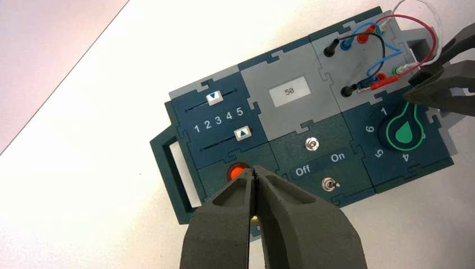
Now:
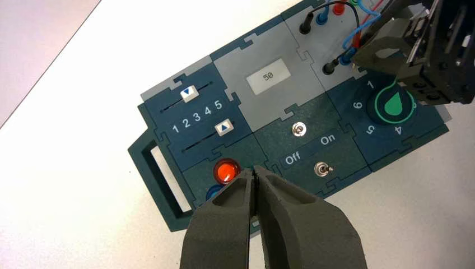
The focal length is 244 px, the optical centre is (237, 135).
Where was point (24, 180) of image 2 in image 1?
[44, 179]
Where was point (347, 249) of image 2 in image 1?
on the gripper
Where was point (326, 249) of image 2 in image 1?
on the gripper
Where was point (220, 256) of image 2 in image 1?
on the gripper
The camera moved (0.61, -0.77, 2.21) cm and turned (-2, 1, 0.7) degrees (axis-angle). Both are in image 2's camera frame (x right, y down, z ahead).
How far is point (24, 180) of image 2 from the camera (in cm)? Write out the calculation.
In image 1: (44, 179)
Lens distortion: small
With the camera's turn undone = (44, 179) rotated by (2, -1, -0.7) degrees = (39, 173)
Disparity in x = 39 − 24 = 15 px
Pixels from centre = 39 − 237 = -198 px
Depth = (focal length × move right − pixels from centre × move ahead) / disparity = (244 × 0.61 − (-198) × 2.21) / 15 = (148.84 − (-437.58)) / 15 = 586.42 / 15 = 39.1 cm
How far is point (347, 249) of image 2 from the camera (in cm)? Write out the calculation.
In image 1: it moves with the camera, so can't triangulate
Estimated depth ≈ 6.9 cm
